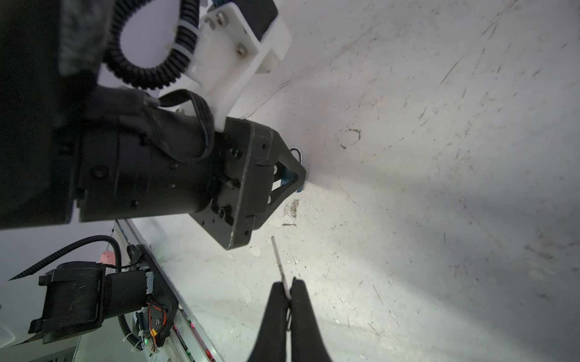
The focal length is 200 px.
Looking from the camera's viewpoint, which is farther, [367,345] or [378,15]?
[378,15]

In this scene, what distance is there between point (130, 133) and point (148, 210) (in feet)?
0.11

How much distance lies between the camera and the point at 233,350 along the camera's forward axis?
0.751ft

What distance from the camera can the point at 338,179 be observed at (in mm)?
189

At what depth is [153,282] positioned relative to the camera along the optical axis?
0.35 meters

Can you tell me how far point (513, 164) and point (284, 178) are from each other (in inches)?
6.38

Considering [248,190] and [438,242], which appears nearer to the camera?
[248,190]

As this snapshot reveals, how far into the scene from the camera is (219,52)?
0.406ft

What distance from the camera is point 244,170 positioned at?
10.2 cm

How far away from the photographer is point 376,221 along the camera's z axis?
0.16 meters

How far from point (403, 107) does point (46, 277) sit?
43.8cm

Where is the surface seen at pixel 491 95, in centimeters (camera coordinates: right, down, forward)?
(13.6, -5.0, 13.5)

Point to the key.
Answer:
(277, 255)

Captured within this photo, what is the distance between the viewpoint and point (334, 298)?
17.3 centimetres

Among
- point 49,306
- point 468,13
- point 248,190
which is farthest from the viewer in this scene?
point 49,306

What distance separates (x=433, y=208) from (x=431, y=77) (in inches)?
3.73

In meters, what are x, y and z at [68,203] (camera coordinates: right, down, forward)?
(-0.080, 0.010, 0.075)

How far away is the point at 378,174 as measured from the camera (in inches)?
6.63
